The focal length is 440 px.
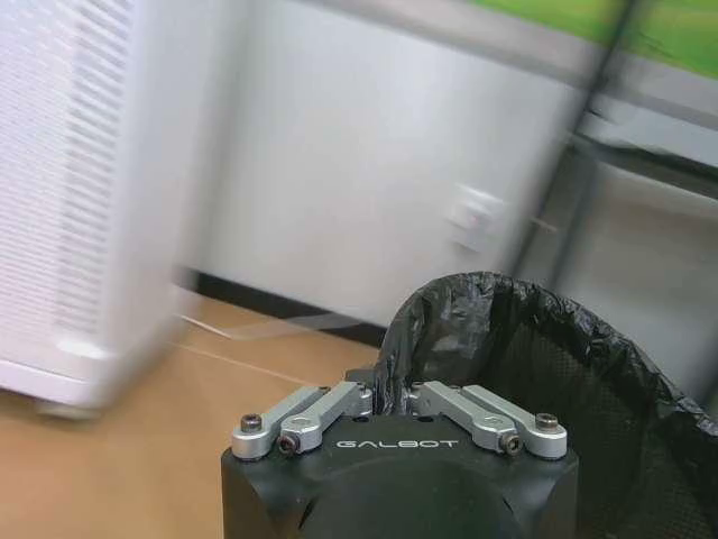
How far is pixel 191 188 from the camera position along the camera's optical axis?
72.0 cm

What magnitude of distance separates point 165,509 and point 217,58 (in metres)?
0.636

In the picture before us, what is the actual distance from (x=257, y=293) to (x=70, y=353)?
53.8 centimetres

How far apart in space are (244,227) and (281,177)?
14.8cm

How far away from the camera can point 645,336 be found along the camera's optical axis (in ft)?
3.473

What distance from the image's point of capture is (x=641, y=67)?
88.0 cm

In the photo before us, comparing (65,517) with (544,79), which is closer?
(65,517)

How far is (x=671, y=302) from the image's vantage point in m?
1.029

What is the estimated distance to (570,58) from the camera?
882 millimetres

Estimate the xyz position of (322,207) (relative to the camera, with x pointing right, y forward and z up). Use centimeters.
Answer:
(-8.4, 101.1, 15.7)

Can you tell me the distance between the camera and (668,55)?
0.869 metres

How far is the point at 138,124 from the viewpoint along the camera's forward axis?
49.8 centimetres

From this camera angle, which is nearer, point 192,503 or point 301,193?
point 192,503

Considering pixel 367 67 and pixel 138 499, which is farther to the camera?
pixel 367 67

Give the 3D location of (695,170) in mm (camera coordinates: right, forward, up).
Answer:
(497, 650, 158)

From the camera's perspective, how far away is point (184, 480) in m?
0.603

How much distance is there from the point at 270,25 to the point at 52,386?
0.763 m
